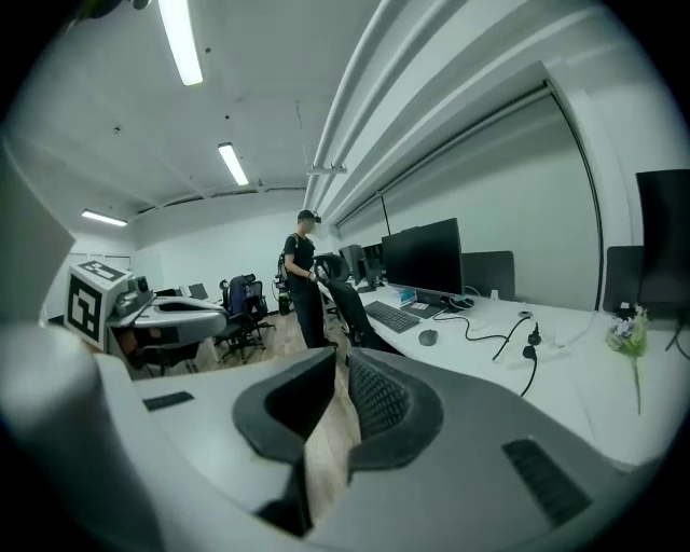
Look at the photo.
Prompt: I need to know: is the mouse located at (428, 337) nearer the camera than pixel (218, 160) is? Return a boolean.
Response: true

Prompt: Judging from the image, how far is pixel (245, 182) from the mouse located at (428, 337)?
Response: Around 3.54 metres, point to point.

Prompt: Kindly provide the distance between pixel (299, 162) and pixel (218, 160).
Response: I get 1.61 metres.

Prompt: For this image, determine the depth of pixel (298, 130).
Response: It's 2.10 metres away.

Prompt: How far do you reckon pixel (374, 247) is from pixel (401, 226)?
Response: roughly 0.68 metres

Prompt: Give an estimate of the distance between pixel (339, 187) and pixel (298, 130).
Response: Approximately 1.32 metres.

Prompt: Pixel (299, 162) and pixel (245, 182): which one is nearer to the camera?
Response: Pixel (245, 182) is nearer.

